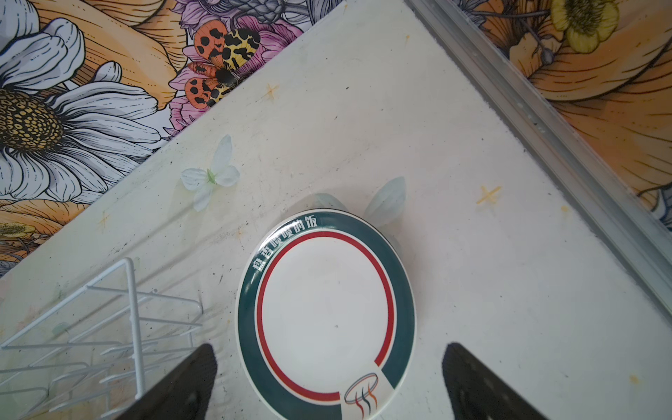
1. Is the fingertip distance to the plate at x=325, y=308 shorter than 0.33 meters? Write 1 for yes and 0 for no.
1
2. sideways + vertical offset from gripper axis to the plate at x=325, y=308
0.001 meters left, 0.084 meters down
